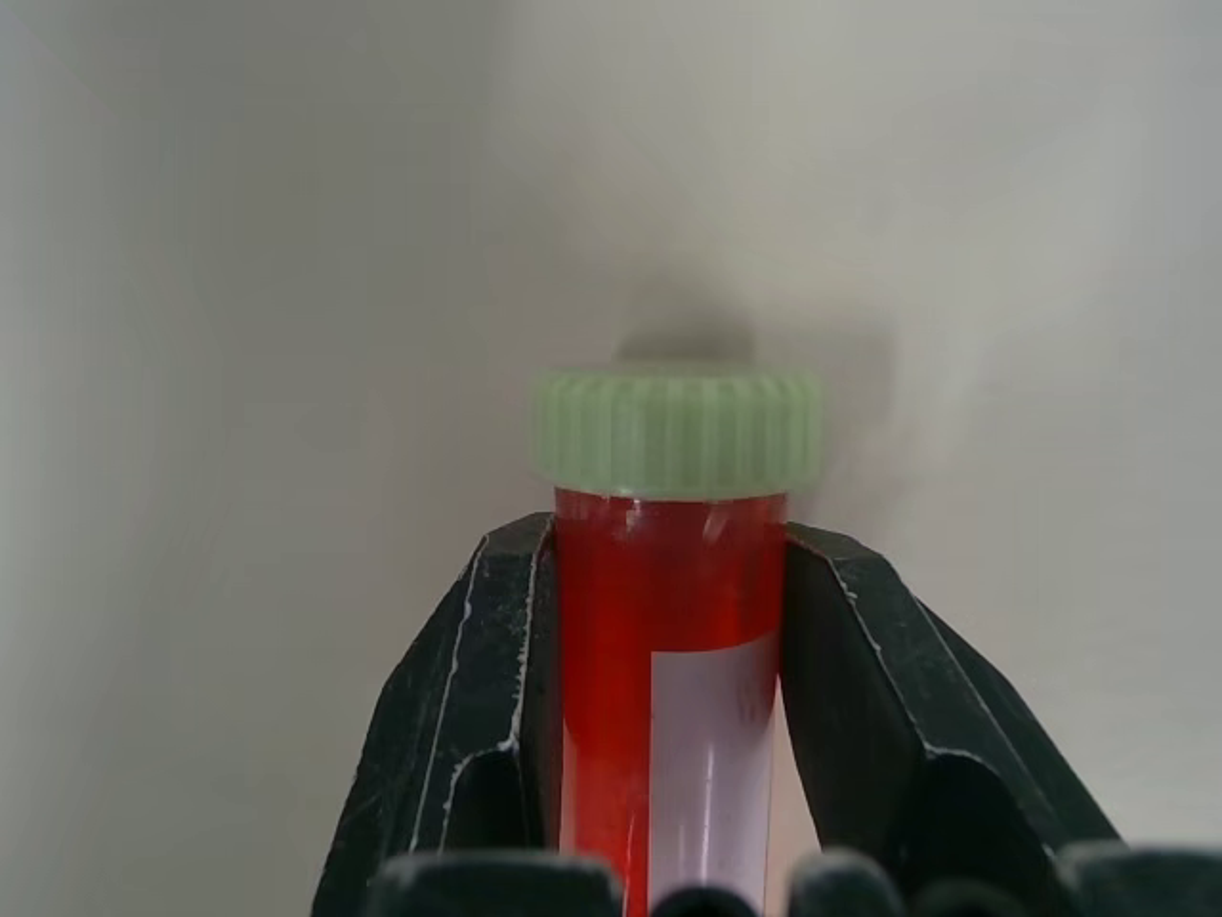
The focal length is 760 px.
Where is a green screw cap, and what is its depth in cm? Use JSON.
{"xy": [680, 430], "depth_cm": 7.6}
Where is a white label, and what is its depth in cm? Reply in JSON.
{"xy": [711, 734], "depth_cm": 8.5}
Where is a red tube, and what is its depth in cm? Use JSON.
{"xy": [669, 583], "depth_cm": 8.1}
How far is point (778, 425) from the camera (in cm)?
7.9
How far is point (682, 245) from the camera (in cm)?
10.7
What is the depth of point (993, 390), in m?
0.105
